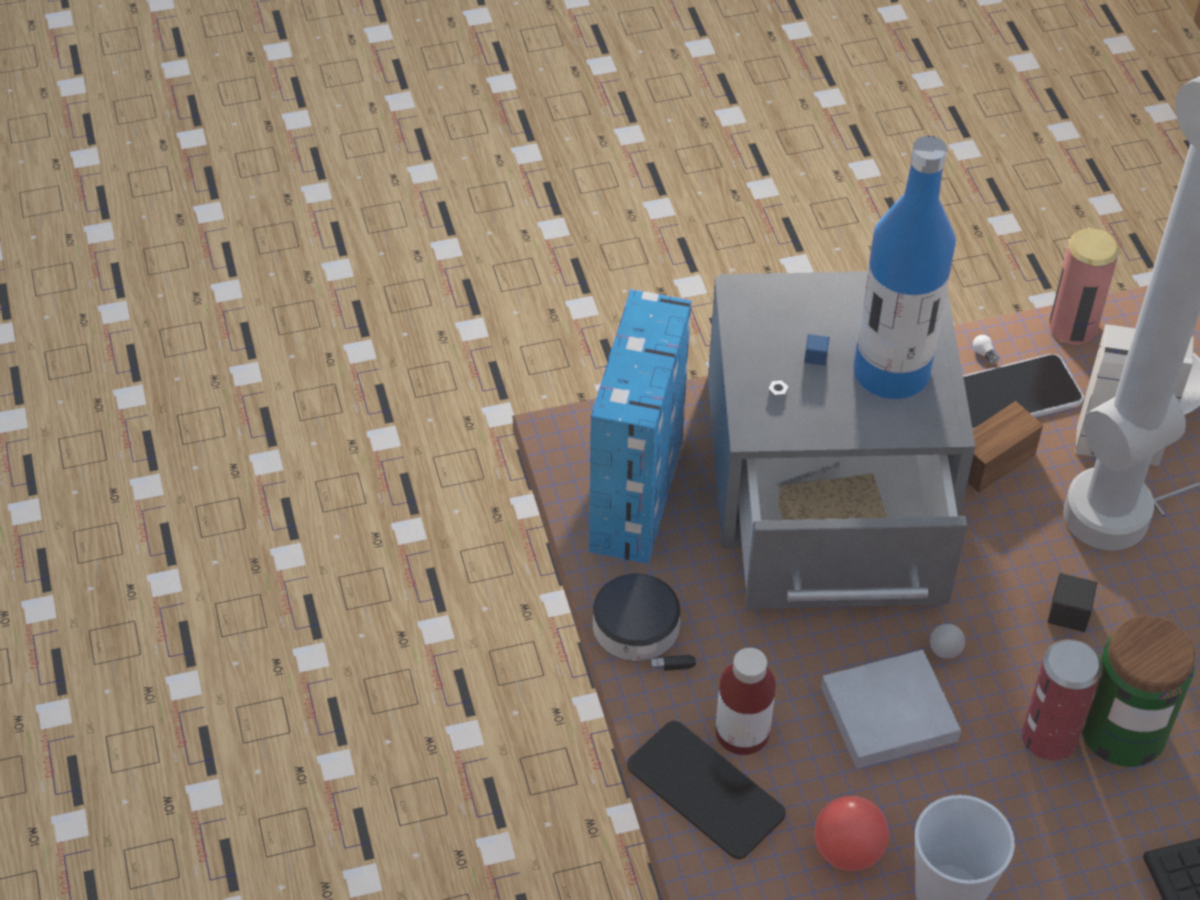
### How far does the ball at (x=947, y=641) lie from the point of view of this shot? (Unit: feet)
7.1 ft.

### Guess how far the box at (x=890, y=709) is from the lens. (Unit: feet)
7.0 ft.

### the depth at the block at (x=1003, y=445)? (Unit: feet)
7.5 ft.

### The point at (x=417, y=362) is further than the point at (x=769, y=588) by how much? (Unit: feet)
3.5 ft.

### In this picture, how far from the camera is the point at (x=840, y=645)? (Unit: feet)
7.2 ft.

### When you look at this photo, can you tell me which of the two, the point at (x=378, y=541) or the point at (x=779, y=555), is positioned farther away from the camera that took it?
The point at (x=378, y=541).

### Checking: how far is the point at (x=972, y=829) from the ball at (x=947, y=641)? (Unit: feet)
0.7 ft.

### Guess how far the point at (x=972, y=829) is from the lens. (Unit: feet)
6.6 ft.

